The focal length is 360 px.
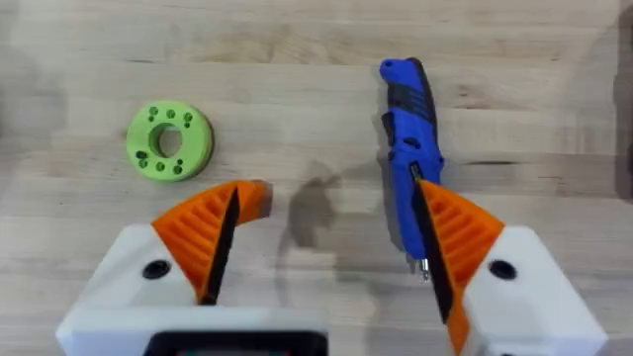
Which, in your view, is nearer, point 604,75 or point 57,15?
point 604,75

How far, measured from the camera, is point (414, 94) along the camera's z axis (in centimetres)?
35.8

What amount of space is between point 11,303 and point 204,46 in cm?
36.1

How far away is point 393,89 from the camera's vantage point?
1.196 ft

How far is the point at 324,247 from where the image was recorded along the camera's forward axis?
1.278ft

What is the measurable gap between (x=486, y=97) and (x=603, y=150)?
0.134 m

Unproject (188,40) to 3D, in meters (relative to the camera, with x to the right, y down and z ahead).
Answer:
(-0.151, -0.152, 0.412)

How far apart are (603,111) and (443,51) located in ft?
0.588

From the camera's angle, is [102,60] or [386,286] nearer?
[386,286]

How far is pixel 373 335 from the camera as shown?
1.253ft

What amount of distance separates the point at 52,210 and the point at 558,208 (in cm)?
55.4

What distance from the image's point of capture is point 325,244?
15.35 inches

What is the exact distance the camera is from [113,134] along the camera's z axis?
410 mm

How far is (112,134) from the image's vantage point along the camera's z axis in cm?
41.0

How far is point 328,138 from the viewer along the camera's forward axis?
39.6 cm

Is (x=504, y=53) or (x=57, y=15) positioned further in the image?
(x=57, y=15)

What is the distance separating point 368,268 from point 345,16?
0.279 metres

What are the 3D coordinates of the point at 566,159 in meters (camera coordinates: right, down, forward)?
(0.259, -0.014, 0.382)

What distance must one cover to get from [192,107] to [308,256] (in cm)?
20.4

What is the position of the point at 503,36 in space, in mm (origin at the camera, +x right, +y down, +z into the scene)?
(199, -149, 393)

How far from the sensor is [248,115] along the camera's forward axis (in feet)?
1.321
